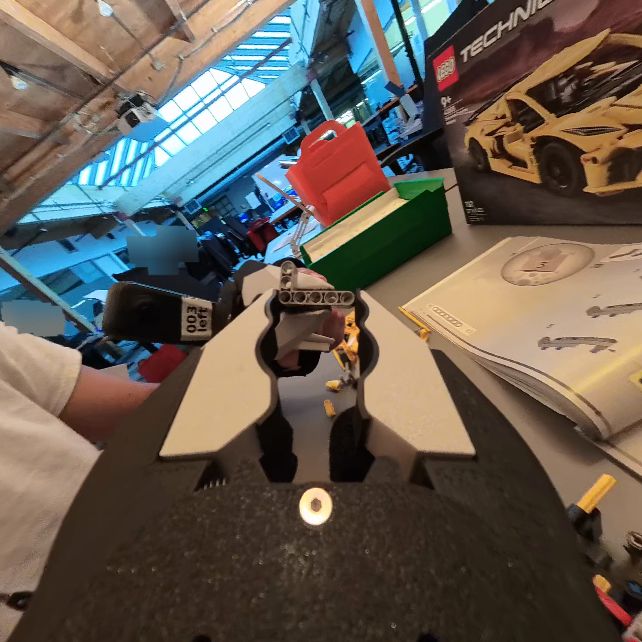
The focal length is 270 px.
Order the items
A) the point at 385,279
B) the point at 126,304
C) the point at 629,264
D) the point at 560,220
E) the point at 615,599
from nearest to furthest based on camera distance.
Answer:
the point at 615,599, the point at 126,304, the point at 629,264, the point at 560,220, the point at 385,279

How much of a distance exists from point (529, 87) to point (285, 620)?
47.1 cm

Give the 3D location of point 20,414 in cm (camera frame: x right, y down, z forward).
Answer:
(-30.9, 9.6, 27.7)

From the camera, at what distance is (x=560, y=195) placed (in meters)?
0.338

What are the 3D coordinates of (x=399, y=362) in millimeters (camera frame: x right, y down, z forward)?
(25, 13, 87)

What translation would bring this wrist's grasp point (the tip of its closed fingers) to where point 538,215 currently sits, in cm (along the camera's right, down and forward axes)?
(30.6, -13.3, 22.6)

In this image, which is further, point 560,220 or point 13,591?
point 560,220

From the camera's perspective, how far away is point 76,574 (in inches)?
1.76

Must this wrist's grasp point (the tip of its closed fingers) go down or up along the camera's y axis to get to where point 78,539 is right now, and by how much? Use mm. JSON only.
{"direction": "down", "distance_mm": 55}

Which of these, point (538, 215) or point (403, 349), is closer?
point (403, 349)

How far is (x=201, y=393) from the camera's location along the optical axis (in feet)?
0.252

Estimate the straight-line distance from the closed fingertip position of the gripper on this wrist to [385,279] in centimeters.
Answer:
39.1

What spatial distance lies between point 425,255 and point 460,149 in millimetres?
169

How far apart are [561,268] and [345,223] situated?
0.451 meters

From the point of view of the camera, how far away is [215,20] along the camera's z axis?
3662 mm

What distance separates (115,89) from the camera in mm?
3773

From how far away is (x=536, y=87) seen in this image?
0.298 metres

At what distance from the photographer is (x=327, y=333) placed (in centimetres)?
24.7

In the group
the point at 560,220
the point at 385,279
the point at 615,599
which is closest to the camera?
the point at 615,599

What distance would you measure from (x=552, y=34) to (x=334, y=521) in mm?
446

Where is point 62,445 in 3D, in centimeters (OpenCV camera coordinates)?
(-28.1, 13.5, 29.2)

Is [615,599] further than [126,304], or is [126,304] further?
[126,304]

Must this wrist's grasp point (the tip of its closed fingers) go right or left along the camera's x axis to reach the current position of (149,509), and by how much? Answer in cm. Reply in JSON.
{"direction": "left", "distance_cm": 3.3}

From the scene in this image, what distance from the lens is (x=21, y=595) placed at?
0.670 feet

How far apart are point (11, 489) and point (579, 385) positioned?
46.3cm

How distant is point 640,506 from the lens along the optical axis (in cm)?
14.7

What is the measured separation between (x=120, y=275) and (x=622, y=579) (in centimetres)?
127.4
